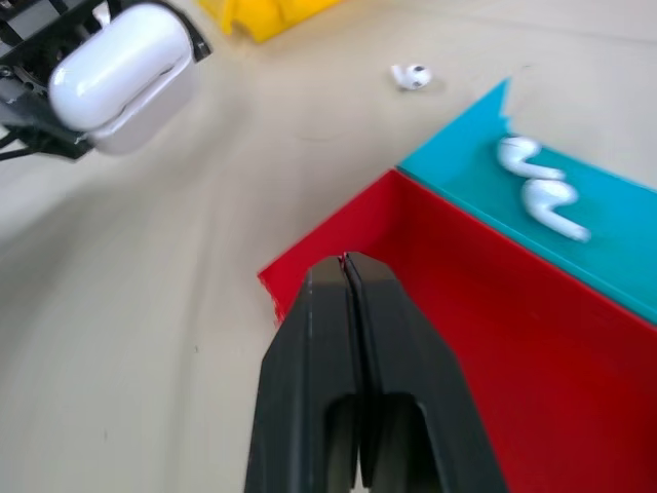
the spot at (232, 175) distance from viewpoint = 26.1cm
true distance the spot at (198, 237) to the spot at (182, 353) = 7.1cm
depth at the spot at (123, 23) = 11.5cm
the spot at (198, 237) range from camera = 23.7cm
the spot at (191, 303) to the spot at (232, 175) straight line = 9.2cm
